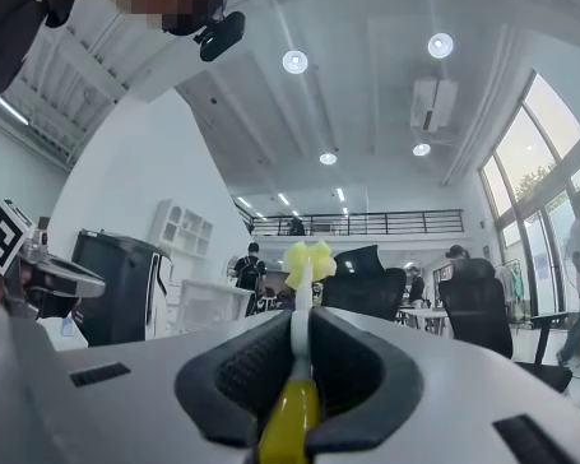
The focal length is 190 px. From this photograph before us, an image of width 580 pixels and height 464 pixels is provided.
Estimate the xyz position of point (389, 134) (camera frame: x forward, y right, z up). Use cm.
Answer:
(441.1, 268.8, 263.7)

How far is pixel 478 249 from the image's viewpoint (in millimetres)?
3748

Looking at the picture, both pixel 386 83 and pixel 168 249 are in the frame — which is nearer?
pixel 168 249

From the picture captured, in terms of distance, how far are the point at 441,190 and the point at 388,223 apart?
2.136 metres

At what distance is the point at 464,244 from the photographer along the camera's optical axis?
13.891 feet

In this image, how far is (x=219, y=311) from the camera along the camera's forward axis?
3.959 feet

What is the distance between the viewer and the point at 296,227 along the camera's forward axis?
6674 mm

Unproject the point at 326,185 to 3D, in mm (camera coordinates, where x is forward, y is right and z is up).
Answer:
(6508, 1290, 1631)

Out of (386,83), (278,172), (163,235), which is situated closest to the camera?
(163,235)

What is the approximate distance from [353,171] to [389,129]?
5.992 ft

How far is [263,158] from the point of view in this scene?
609.9 cm

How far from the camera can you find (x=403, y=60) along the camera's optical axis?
267.1 centimetres

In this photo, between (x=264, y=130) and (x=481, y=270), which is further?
(x=264, y=130)

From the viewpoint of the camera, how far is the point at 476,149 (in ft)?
11.053

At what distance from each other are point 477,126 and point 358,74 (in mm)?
3060

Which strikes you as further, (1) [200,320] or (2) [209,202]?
(2) [209,202]

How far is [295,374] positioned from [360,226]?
622.3 cm

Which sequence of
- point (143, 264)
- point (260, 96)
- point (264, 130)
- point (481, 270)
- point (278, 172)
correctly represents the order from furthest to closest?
point (278, 172) > point (264, 130) > point (260, 96) > point (143, 264) > point (481, 270)

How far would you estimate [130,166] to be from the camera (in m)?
1.892

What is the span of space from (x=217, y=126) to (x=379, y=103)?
15.261 ft

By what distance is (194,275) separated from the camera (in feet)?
10.014

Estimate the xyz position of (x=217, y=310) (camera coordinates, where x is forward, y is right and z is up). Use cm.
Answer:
(119.8, -47.6, -51.4)

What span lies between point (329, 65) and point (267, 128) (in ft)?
7.979
